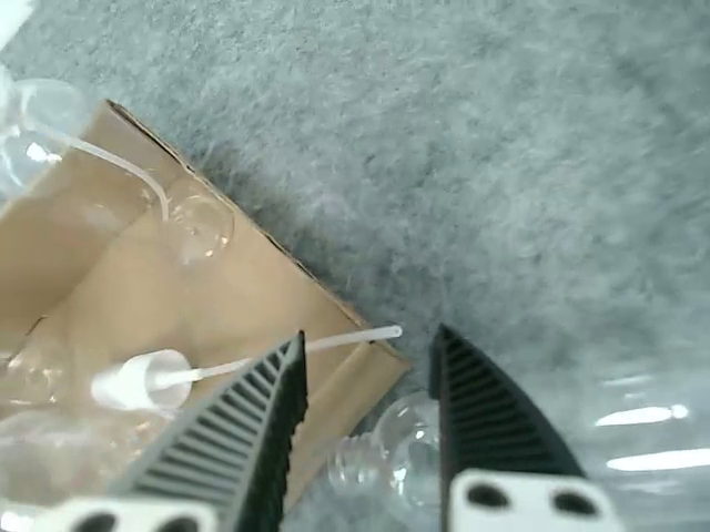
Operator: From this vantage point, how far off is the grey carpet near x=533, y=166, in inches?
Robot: 7.3 inches
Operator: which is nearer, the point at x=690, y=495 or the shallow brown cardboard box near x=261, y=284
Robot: the point at x=690, y=495
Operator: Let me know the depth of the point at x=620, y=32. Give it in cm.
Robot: 18.6 centimeters
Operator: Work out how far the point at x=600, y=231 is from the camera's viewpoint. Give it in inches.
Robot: 6.9 inches
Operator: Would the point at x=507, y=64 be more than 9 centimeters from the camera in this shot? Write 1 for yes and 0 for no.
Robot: 1
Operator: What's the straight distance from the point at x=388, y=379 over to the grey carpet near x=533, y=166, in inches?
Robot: 3.7 inches
